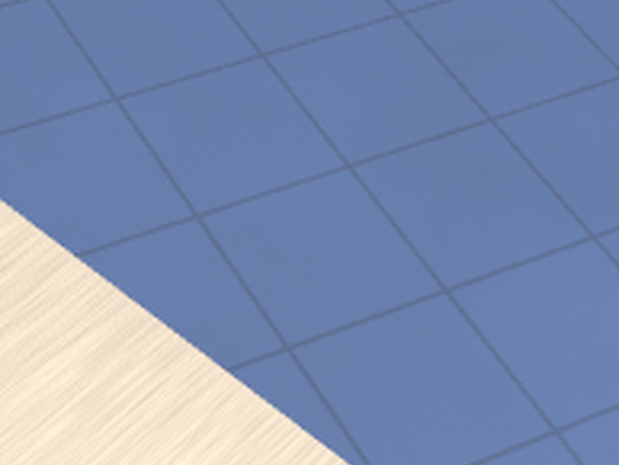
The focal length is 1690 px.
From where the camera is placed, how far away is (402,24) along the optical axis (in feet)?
1.225

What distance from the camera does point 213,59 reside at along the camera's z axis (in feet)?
1.169

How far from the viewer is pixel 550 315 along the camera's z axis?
12.80 inches

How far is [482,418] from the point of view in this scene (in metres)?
0.306
